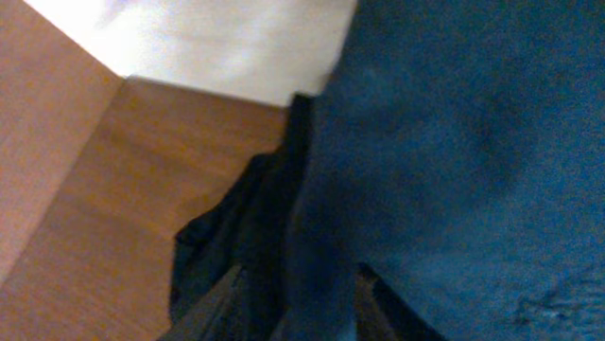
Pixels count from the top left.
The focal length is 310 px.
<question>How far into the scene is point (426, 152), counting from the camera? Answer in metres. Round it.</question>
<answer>0.15 m</answer>
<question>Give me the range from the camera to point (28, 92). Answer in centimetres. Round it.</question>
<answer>28 cm</answer>
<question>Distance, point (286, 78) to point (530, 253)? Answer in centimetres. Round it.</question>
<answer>20 cm</answer>
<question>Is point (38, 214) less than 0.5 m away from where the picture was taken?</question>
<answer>yes</answer>
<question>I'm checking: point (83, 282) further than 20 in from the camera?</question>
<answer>no</answer>
